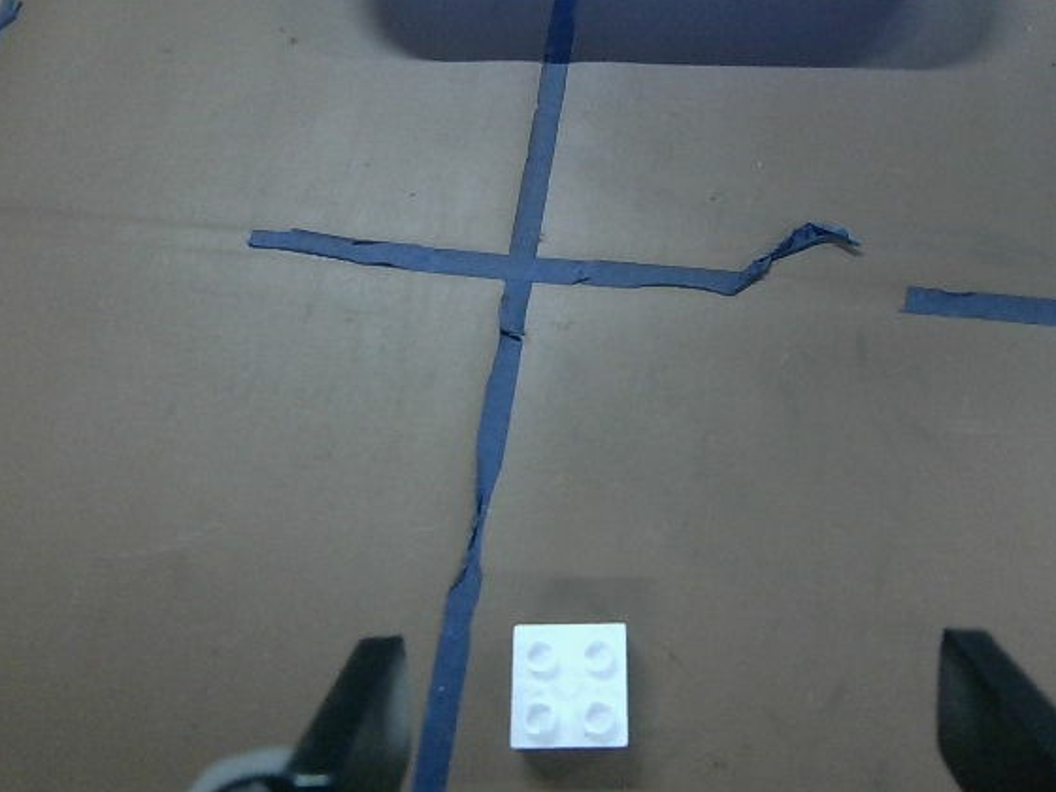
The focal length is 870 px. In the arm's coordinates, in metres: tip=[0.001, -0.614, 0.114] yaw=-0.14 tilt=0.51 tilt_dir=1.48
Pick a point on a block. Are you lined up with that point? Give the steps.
Block: pixel (568, 668)
Spot straight below the gripper: (659, 684)
Gap right in the image ≈ -0.026 m
Gap up in the image ≈ 0.003 m
Image right, in the arm's axes = (cos(yaw), sin(yaw)) = (cos(-0.14), sin(-0.14)) = (0.990, -0.140)
Image up, in the arm's axes = (-sin(yaw), cos(yaw)) = (0.140, 0.990)
Move = gap right × image right + gap up × image up = -0.026 × (0.990, -0.140) + 0.003 × (0.140, 0.990) = (-0.025, 0.007) m
Target = tip + move = (0.001, -0.614) + (-0.025, 0.007) = (-0.024, -0.607) m
Distance to move = √((-0.025)² + 0.007²) = 0.026 m
Lined up (within 0.02 m)? 0.026 ≥ 0.02, so no
